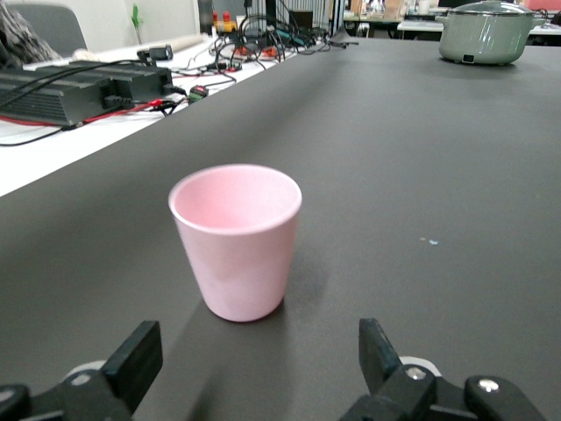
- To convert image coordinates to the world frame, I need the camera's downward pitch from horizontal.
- 33 deg
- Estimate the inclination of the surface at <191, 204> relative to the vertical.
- 13 deg
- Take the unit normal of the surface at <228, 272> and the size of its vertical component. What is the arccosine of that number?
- 80 deg
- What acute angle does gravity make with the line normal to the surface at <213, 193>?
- 81 deg
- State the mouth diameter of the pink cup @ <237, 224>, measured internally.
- 6.9 cm
